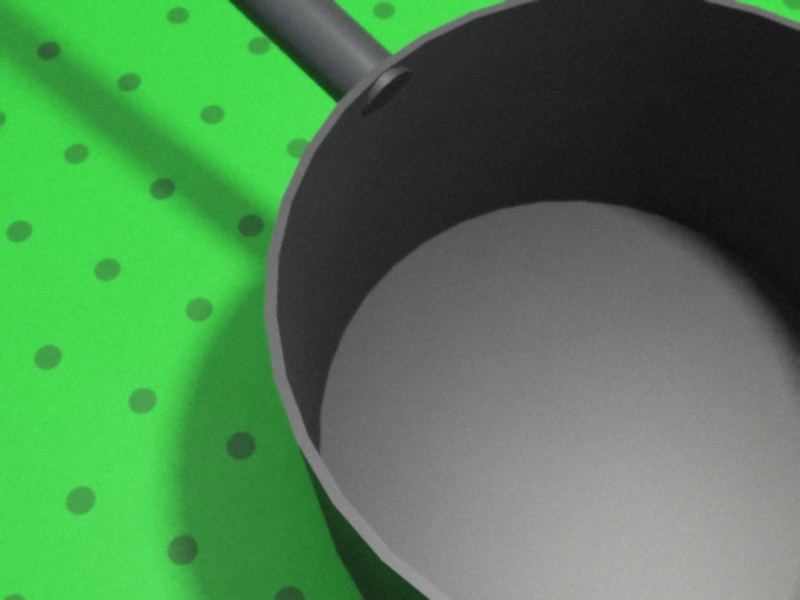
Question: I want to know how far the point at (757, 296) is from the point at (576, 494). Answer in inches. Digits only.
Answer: 4.2

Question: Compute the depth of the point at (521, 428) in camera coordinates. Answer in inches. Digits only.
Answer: 14.4

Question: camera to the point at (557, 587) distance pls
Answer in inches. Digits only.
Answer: 13.4

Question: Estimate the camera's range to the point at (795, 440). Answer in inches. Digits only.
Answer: 14.3

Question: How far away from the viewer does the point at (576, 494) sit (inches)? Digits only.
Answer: 13.9

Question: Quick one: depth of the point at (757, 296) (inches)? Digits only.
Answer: 15.3

